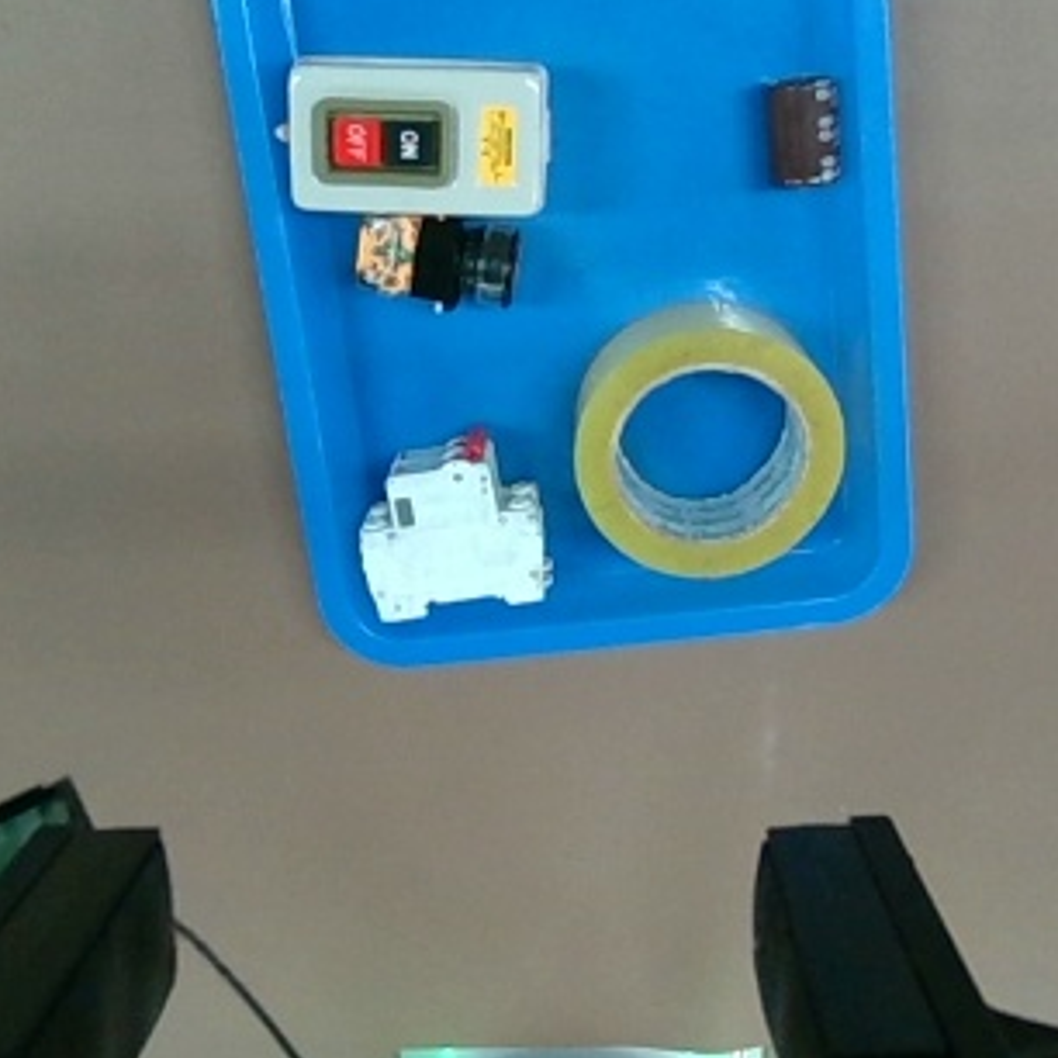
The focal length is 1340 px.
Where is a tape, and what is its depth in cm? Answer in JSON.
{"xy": [703, 537], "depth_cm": 57.5}
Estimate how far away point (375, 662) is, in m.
0.641
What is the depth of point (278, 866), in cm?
67.4
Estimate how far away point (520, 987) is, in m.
0.693
